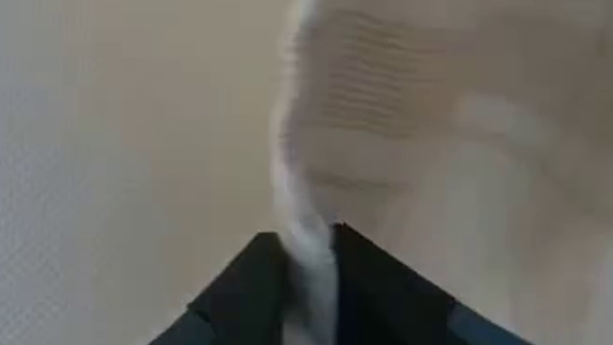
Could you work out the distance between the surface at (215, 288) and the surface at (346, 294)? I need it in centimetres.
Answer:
2.0 cm
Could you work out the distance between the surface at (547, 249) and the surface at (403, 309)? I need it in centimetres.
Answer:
8.4 cm
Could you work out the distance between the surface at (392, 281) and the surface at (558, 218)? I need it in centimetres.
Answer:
7.9 cm
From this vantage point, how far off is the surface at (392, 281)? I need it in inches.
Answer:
3.3 in
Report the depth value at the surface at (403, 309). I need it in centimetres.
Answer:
7.5 cm
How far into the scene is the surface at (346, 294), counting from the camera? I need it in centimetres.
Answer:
8.7 cm
